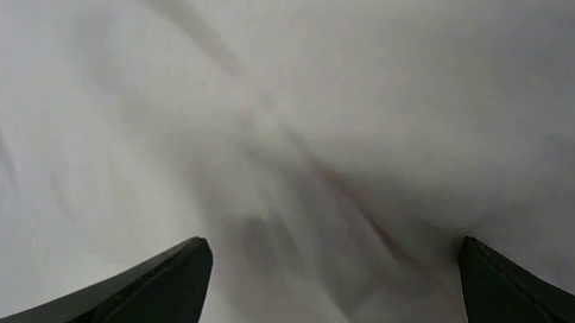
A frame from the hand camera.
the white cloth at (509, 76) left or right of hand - Right
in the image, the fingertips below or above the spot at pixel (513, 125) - Below
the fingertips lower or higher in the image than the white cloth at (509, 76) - Lower
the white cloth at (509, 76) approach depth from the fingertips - 2.2cm
